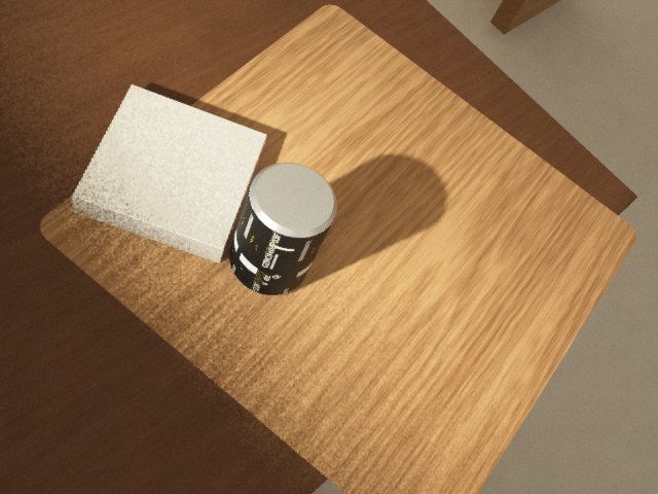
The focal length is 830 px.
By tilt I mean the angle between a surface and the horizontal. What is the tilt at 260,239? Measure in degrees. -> 90
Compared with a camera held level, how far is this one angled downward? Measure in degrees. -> 55
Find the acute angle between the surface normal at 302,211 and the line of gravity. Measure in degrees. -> 0
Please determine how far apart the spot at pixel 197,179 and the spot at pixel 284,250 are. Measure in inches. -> 5.3
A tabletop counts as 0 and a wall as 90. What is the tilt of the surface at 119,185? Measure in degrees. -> 0
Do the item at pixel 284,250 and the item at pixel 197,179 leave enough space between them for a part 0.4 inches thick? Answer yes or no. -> no
